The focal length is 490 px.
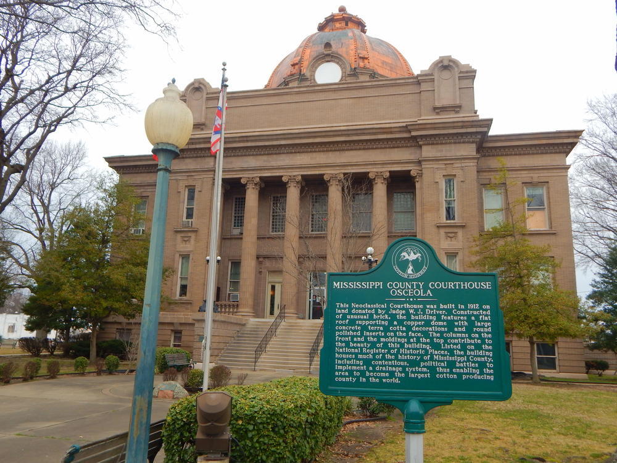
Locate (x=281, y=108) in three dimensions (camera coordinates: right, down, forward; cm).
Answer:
(-182, -831, 3306)

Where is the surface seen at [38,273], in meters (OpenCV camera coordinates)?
(-14.13, 2.18, 25.50)

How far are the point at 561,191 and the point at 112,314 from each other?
28373mm

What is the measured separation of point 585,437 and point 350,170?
874 inches

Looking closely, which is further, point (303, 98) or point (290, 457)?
point (303, 98)

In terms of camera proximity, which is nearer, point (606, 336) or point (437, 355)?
point (437, 355)

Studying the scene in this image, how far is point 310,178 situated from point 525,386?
17.7 meters

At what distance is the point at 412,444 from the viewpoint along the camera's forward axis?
203 inches

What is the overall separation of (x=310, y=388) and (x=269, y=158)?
2490 cm

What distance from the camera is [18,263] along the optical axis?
2973 centimetres

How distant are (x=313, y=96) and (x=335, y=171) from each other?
5.91m

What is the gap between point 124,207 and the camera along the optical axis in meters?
27.2

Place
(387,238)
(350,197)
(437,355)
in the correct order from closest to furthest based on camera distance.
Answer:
(437,355) → (350,197) → (387,238)

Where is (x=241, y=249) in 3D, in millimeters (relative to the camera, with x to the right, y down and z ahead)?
(-4512, 1227, 32844)

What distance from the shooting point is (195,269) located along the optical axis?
31141 mm

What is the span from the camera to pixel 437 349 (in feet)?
17.6

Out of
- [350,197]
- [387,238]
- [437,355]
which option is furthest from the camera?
[387,238]

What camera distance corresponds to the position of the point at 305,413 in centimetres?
664

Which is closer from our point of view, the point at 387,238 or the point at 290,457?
the point at 290,457

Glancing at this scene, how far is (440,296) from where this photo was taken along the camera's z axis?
554 cm

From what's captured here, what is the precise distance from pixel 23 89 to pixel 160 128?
55.2ft

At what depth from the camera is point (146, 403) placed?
15.2 feet

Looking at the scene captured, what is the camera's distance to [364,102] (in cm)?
3186
